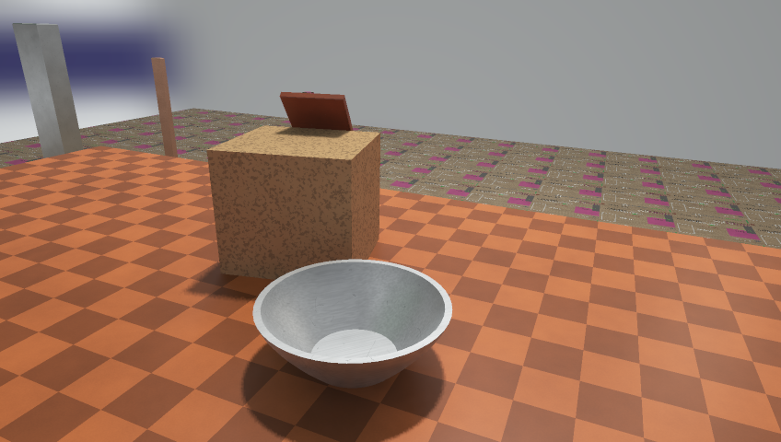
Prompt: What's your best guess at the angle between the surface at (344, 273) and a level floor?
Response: 61 degrees

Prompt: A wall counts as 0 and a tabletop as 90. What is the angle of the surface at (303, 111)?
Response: 38 degrees

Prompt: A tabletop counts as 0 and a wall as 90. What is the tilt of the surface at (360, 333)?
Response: 1 degree

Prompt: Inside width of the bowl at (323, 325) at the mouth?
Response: 10.8 cm

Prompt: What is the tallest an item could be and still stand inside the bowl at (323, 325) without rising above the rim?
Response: 3.7 cm

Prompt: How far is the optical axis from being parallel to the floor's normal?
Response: 69 degrees

